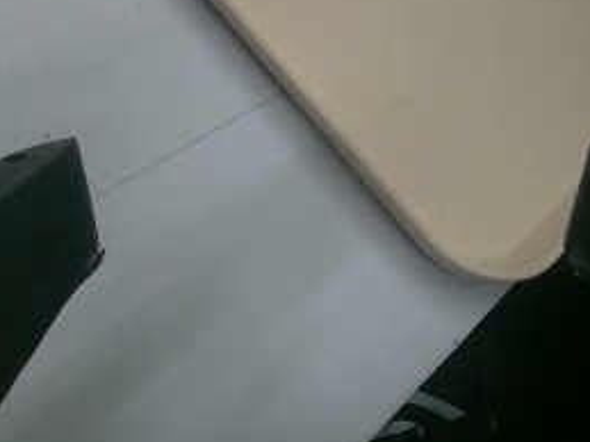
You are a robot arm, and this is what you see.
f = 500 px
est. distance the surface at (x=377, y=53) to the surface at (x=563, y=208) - 3.8 in
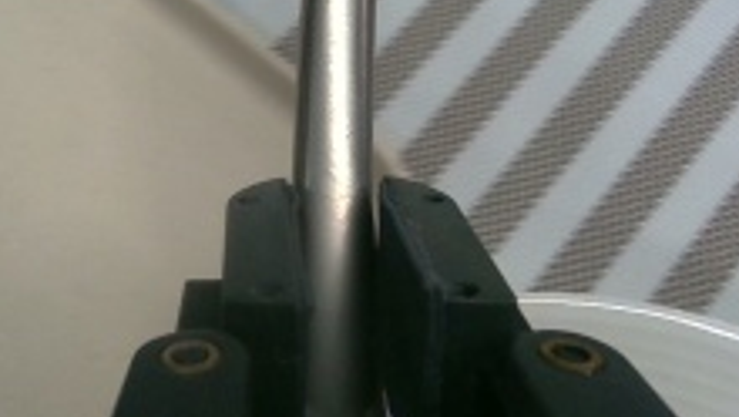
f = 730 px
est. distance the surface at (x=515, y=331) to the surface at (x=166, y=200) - 4.8 in
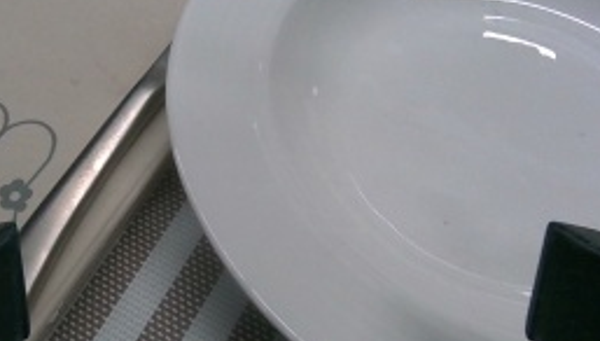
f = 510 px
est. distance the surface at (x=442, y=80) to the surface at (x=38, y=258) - 5.8 in
